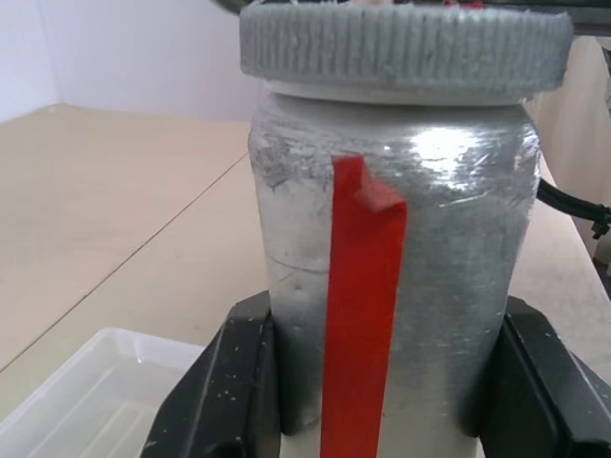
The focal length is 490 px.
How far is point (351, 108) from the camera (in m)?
0.062
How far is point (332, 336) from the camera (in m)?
0.067
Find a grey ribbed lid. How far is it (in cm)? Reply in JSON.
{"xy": [400, 47], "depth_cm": 5.6}
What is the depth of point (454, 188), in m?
0.061
